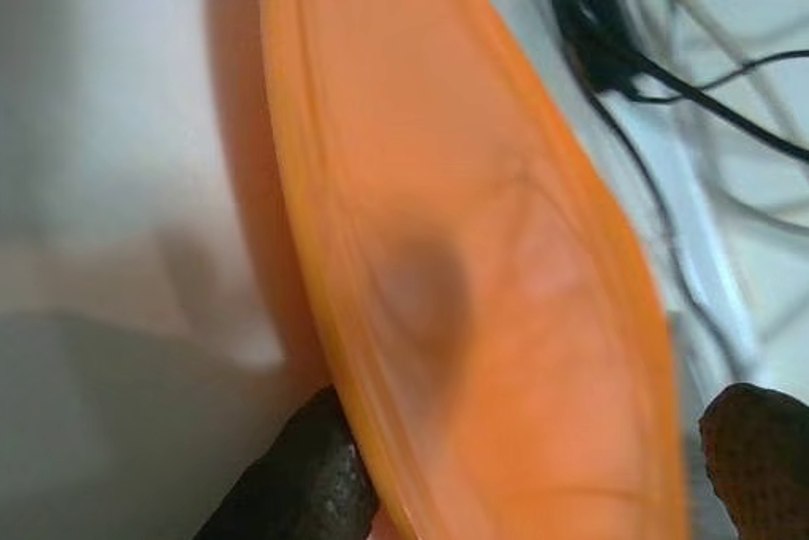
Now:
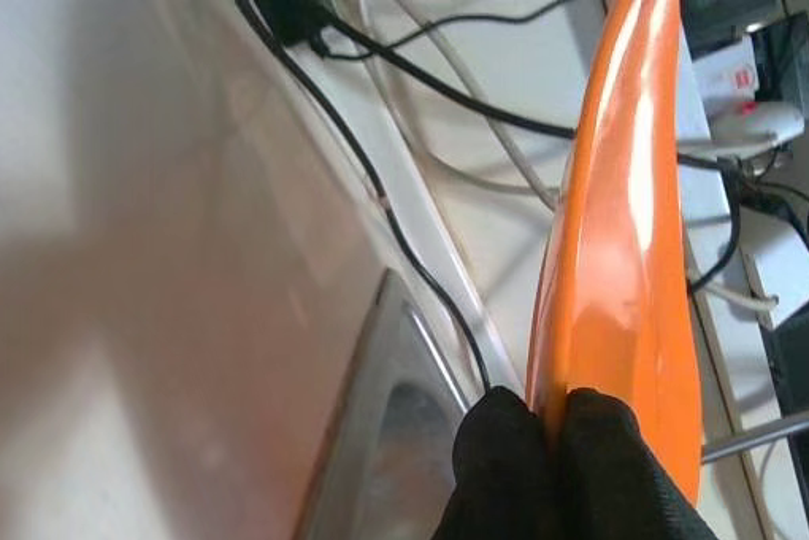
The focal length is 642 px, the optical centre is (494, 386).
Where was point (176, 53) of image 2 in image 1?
hidden
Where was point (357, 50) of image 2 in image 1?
[667, 92]
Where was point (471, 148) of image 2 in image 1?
[773, 185]
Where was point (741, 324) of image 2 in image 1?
out of view
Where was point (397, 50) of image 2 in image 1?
[710, 91]
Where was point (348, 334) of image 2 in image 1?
hidden
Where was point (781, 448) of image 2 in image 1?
out of view
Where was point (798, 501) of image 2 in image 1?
out of view
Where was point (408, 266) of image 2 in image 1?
[686, 303]
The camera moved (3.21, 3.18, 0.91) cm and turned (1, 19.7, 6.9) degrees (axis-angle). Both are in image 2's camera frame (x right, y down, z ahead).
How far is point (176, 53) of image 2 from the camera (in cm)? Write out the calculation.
In image 1: hidden, so can't triangulate
Depth ≈ 24.8 cm
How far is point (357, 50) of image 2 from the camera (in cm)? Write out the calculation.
In image 1: (667, 92)
Lens distortion: small
Without the rotation = (667, 92) rotated by (-1, -19.7, -6.9) degrees = (408, 107)
Shift in y = 107 - 50 = 57 px
Pixels from centre = 107 - 386 = -279 px
Depth = (focal length × move down - pixels from centre × move ahead) / shift = (642 × 3.18 - (-279) × 0.91) / 57 = (2041.56 - (-253.89)) / 57 = 2295.45 / 57 = 40.3 cm
